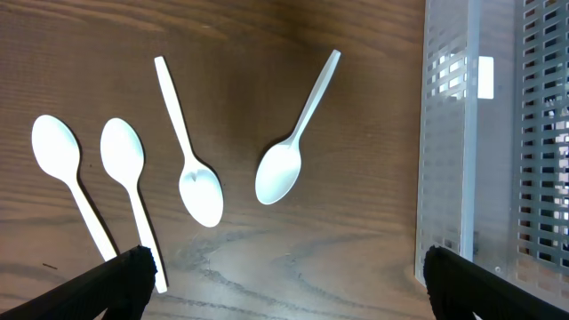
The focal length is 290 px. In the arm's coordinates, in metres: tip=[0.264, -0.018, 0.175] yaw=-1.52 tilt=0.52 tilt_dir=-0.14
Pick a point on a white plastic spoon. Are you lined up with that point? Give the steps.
White plastic spoon: pixel (200, 188)
Where the gripper would land: (265, 205)
Offset right in the picture ≈ -0.062 m
Offset up in the picture ≈ 0.017 m
Picture right, in the arm's axes = (cos(yaw), sin(yaw)) = (cos(-1.52), sin(-1.52)) = (0.051, -0.999)
Picture up, in the arm's axes = (-sin(yaw), cos(yaw)) = (0.999, 0.051)
Move = offset right · picture right + offset up · picture up = -0.062 · (0.051, -0.999) + 0.017 · (0.999, 0.051) = (0.014, 0.063) m
Target = tip + move = (0.264, -0.018) + (0.014, 0.063) = (0.278, 0.045) m
Length of the move = √(0.014² + 0.063²) = 0.065 m
Lined up (within 0.02 m)? 0.065 ≥ 0.02, so no
